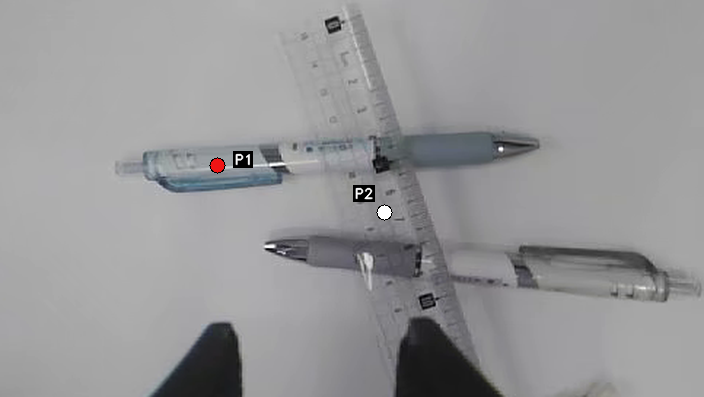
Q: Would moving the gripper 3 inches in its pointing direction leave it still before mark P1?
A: yes
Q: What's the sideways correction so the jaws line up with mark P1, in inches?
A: left 1.2 inches
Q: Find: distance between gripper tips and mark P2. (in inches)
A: 5.4 inches
